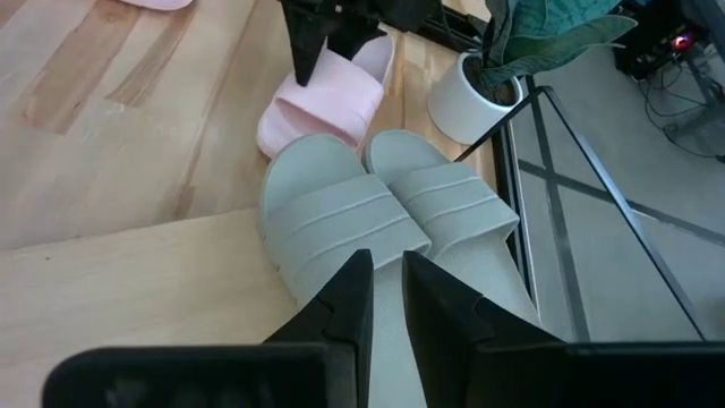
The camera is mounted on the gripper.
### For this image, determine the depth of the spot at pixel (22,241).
approx. 26.2 centimeters

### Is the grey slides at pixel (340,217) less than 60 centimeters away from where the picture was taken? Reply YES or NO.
YES

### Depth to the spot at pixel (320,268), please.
approx. 23.4 centimeters

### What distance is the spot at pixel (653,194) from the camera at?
approx. 226.4 centimeters

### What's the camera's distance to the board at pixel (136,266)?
approx. 24.3 centimeters

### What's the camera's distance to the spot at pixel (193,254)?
approx. 26.0 centimeters

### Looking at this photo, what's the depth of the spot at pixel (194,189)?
approx. 32.7 centimeters

